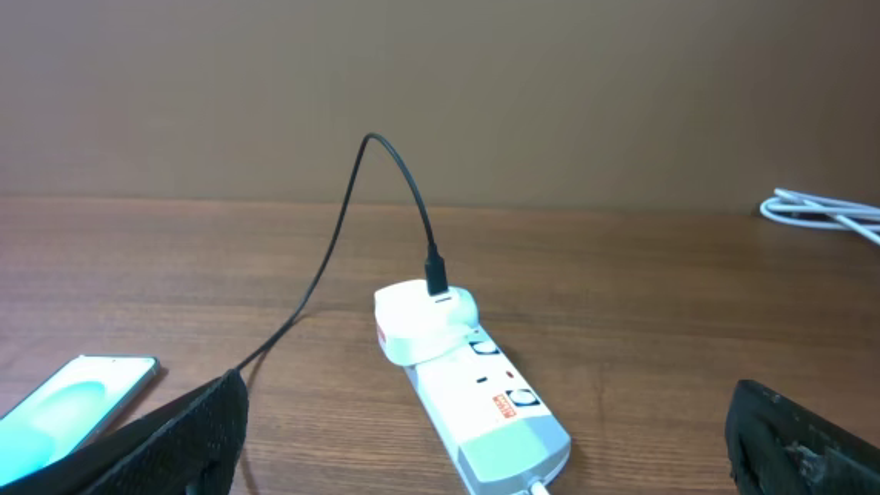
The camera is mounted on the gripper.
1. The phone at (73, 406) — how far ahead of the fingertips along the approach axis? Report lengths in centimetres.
17.3
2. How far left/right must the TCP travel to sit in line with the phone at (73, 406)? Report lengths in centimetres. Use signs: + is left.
27.6
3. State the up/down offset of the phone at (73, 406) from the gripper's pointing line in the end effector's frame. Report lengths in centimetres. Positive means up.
-17.7
